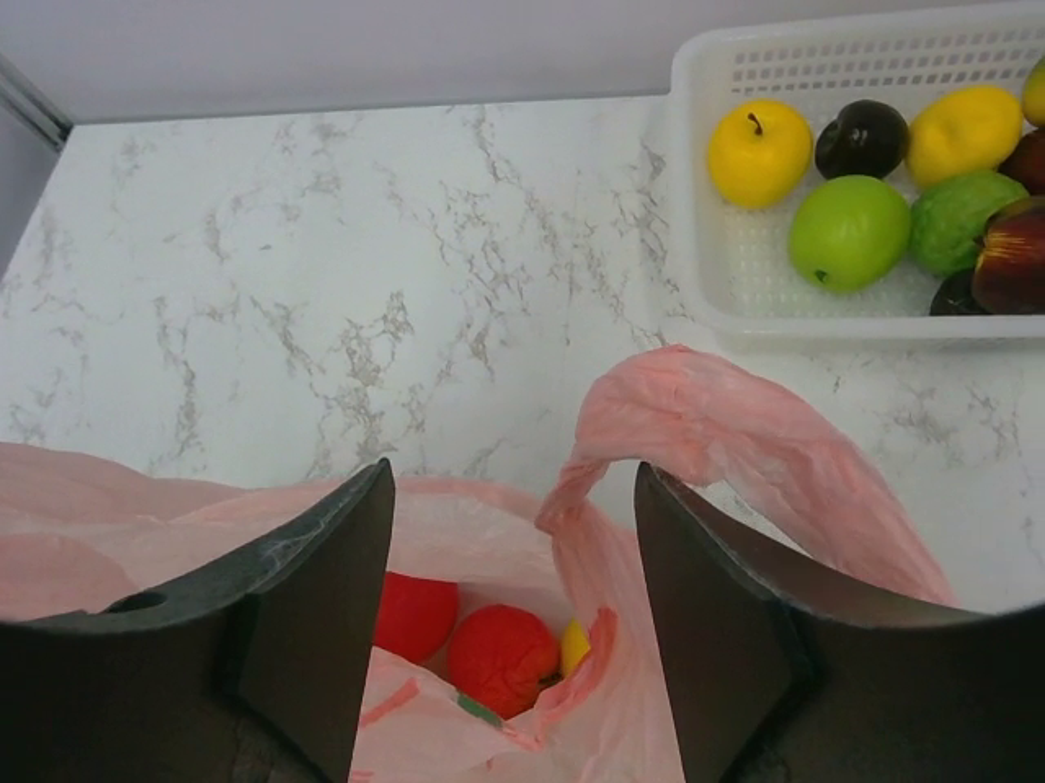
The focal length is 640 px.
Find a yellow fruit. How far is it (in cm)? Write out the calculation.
Location: (760, 150)
Opposite edges: (723, 118), (793, 187)
Span in pixels = √((793 − 723)² + (187 − 118)²) = 98 px
Actual span ≈ 7.5 cm
Depth = focal length × actual span / span in pixels = 640 × 7.5 / 98 = 49.0 cm
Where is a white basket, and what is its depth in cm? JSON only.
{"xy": [905, 57], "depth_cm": 48.0}
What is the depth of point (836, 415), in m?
0.46
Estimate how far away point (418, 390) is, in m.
0.52
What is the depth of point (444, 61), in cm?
62.2
